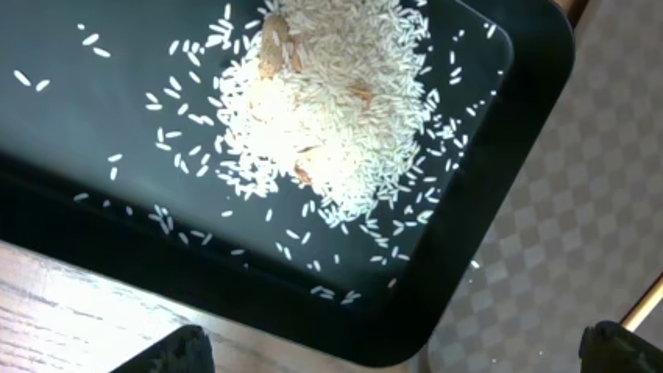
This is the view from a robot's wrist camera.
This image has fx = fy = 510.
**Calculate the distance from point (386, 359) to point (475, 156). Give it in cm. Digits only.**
11.2

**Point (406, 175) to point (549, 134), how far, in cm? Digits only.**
8.5

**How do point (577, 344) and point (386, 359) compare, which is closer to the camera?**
point (386, 359)

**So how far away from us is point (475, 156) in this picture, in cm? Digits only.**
26.1

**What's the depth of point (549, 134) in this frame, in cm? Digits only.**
26.7

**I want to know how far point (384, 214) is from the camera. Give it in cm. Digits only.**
26.4

